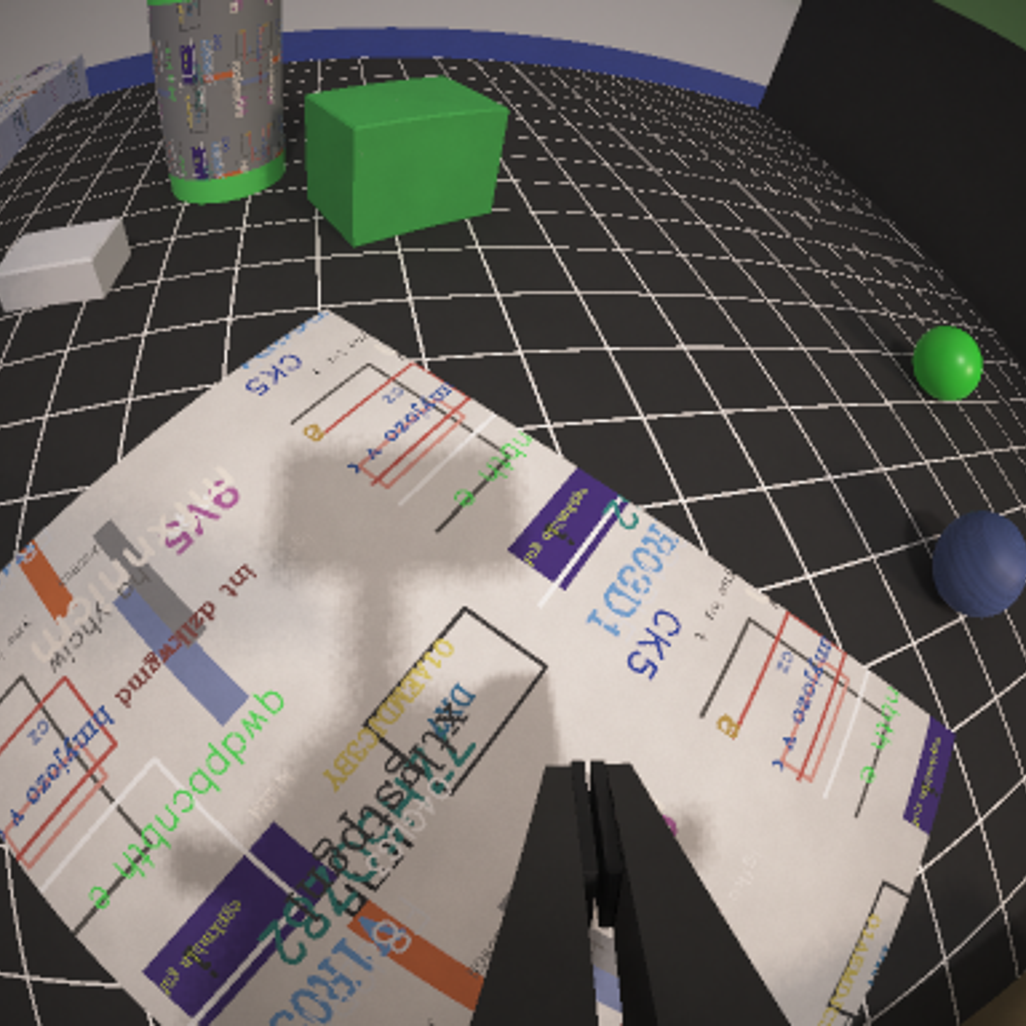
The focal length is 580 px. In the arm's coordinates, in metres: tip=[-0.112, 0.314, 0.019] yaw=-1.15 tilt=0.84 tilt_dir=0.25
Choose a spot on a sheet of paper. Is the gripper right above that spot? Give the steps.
Sheet of paper: pixel (394, 701)
Where the gripper would land if lowered vertically: (533, 806)
Error right in the picture ≈ -0.036 m
Error up in the picture ≈ 0.026 m
Picture right, in the arm's axes = (cos(yaw), sin(yaw)) = (cos(-1.15), sin(-1.15)) = (0.408, -0.913)
Picture up, in the arm's axes = (-sin(yaw), cos(yaw)) = (0.913, 0.408)
Move = error right * picture right + error up * picture up = -0.036 * (0.408, -0.913) + 0.026 * (0.913, 0.408) = (0.009, 0.043) m
New position = tip + move = (-0.112, 0.314) + (0.009, 0.043) = (-0.103, 0.357) m
Length of the move = sqrt(0.009^2 + 0.043^2) = 0.044 m
Lined up (within 0.02 m)? 0.044 >= 0.02, so no
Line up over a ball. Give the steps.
Ball: pixel (979, 565)
Where the gripper would land if lowered vertically: (533, 806)
Error right in the picture ≈ 0.162 m
Error up in the picture ≈ 0.064 m
Picture right, in the arm's axes = (cos(yaw), sin(yaw)) = (cos(-1.15), sin(-1.15)) = (0.408, -0.913)
Picture up, in the arm's axes = (-sin(yaw), cos(yaw)) = (0.913, 0.408)
Move = error right * picture right + error up * picture up = 0.162 * (0.408, -0.913) + 0.064 * (0.913, 0.408) = (0.125, -0.122) m
New position = tip + move = (-0.112, 0.314) + (0.125, -0.122) = (0.013, 0.192) m
Length of the move = sqrt(0.125^2 + (-0.122)^2) = 0.175 m
Lined up already (within 0.02 m)? 0.175 >= 0.02, so no
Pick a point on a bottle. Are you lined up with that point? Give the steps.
Bottle: pixel (220, 94)
Where the gripper would land if lowered vertically: (533, 806)
Error right in the picture ≈ -0.162 m
Error up in the picture ≈ 0.271 m
Picture right, in the arm's axes = (cos(yaw), sin(yaw)) = (cos(-1.15), sin(-1.15)) = (0.408, -0.913)
Picture up, in the arm's axes = (-sin(yaw), cos(yaw)) = (0.913, 0.408)
Move = error right * picture right + error up * picture up = -0.162 * (0.408, -0.913) + 0.271 * (0.913, 0.408) = (0.181, 0.258) m
New position = tip + move = (-0.112, 0.314) + (0.181, 0.258) = (0.069, 0.572) m
Length of the move = sqrt(0.181^2 + 0.258^2) = 0.315 m
Lined up (within 0.02 m)? 0.315 >= 0.02, so no
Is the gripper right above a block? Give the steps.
Block: pixel (402, 156)
Where the gripper would land if lowered vertically: (533, 806)
Error right in the picture ≈ -0.063 m
Error up in the picture ≈ 0.239 m
Picture right, in the arm's axes = (cos(yaw), sin(yaw)) = (cos(-1.15), sin(-1.15)) = (0.408, -0.913)
Picture up, in the arm's axes = (-sin(yaw), cos(yaw)) = (0.913, 0.408)
Move = error right * picture right + error up * picture up = -0.063 * (0.408, -0.913) + 0.239 * (0.913, 0.408) = (0.193, 0.155) m
New position = tip + move = (-0.112, 0.314) + (0.193, 0.155) = (0.081, 0.469) m
Length of the move = sqrt(0.193^2 + 0.155^2) = 0.248 m
Lined up (within 0.02 m)? 0.248 >= 0.02, so no
